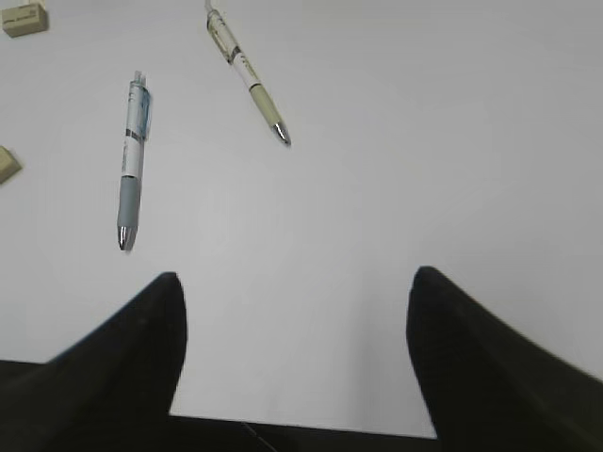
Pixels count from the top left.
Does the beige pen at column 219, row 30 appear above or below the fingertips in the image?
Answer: Above.
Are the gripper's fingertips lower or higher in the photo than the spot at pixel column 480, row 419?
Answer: Higher.
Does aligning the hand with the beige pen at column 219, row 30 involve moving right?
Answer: No.
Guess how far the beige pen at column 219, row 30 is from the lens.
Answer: 0.382 m.
